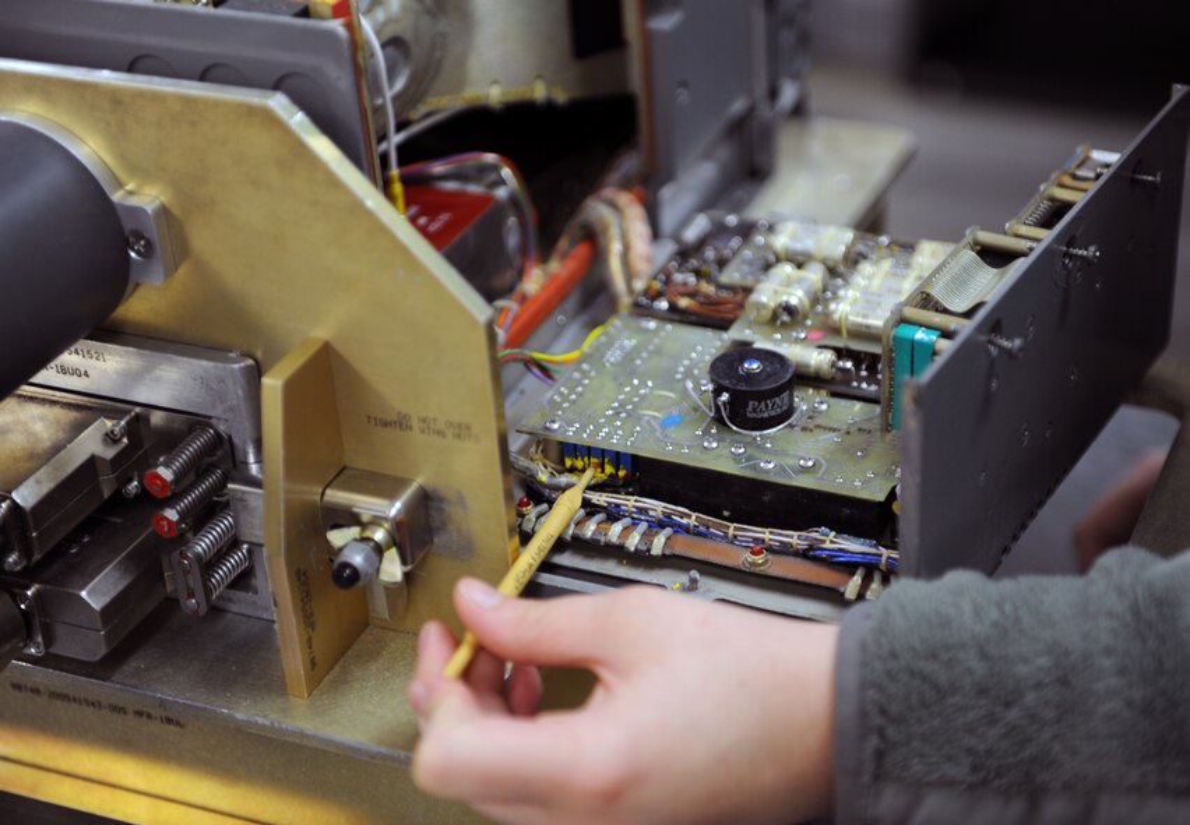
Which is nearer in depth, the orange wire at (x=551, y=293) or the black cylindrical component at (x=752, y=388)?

The nearer to the camera, of the orange wire at (x=551, y=293) and the black cylindrical component at (x=752, y=388), is the black cylindrical component.

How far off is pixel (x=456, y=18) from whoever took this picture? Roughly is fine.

The scene depth at pixel (x=456, y=18) is 1.14 metres.

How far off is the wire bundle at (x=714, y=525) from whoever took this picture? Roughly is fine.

The depth of the wire bundle at (x=714, y=525) is 0.95 metres.

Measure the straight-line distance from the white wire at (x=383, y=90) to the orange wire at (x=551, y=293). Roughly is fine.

The white wire at (x=383, y=90) and the orange wire at (x=551, y=293) are 0.16 metres apart.

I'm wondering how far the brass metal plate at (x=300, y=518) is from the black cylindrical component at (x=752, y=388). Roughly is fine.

The distance separating the black cylindrical component at (x=752, y=388) and the brass metal plate at (x=300, y=518) is roughly 0.19 metres.

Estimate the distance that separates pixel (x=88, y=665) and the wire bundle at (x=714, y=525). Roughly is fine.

Straight-line distance, pixel (x=88, y=665) to the wire bundle at (x=714, y=525): 0.26 metres.

